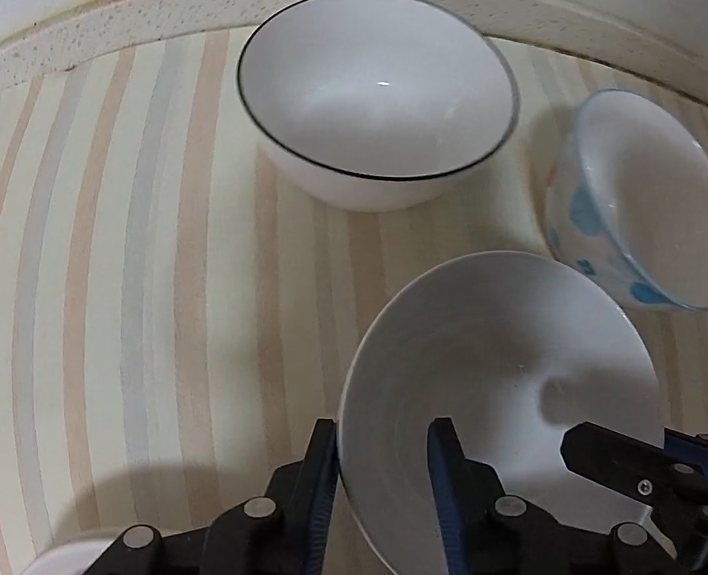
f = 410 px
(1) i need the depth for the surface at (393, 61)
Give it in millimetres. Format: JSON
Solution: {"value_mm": 194}
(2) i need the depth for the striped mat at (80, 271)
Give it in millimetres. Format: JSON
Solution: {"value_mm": 174}
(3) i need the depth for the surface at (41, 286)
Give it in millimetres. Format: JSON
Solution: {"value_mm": 169}
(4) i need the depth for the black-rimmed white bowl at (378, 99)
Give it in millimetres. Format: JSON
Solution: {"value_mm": 215}
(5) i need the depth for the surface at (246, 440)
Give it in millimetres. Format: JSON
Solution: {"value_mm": 161}
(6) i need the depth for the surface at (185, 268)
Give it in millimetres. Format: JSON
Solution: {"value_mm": 179}
